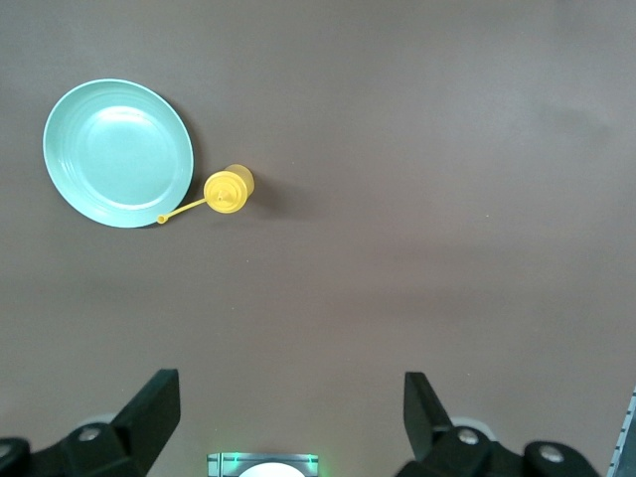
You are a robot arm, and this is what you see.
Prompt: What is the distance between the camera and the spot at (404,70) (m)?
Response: 0.541 m from the camera.

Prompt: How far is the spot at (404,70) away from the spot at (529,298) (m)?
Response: Around 0.422 m, point to point.

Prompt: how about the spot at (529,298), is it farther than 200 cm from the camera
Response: no

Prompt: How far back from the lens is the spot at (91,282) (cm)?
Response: I'd say 58.6 cm.

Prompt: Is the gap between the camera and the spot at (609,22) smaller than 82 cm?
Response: yes

